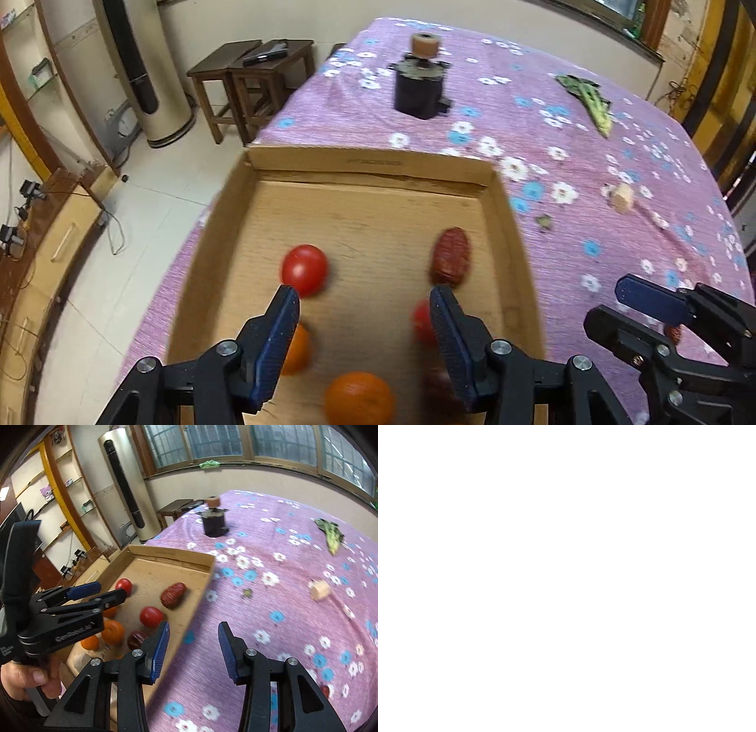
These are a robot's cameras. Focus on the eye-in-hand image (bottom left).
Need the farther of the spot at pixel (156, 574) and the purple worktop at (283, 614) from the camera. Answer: the spot at pixel (156, 574)
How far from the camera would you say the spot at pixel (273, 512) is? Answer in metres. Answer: approximately 0.363 m
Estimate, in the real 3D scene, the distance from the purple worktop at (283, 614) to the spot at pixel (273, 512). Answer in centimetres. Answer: approximately 35.6 cm
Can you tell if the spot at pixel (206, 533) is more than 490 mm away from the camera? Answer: no
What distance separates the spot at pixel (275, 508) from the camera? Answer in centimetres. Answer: approximately 38.0 cm
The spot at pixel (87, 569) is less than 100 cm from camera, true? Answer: no
